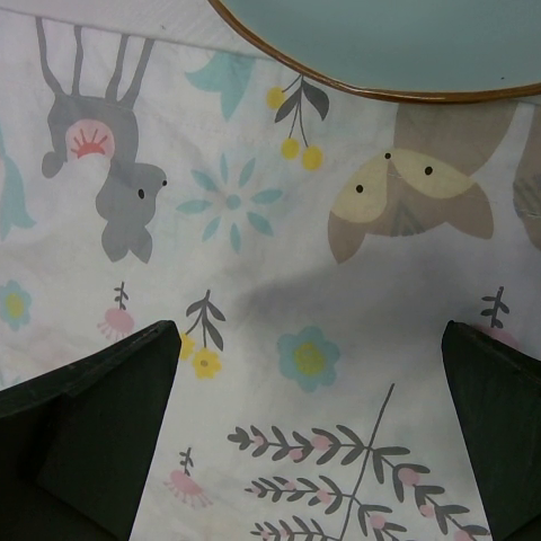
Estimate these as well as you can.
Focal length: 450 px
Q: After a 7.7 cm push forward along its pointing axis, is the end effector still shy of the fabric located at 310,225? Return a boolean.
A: False
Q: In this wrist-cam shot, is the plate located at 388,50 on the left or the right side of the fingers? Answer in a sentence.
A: Aligning the TCP with the plate requires a shift to the right.
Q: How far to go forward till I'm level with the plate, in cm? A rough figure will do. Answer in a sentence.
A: Counting only the direction the gripper points, the plate is ahead of the jaw tips by 5 cm.
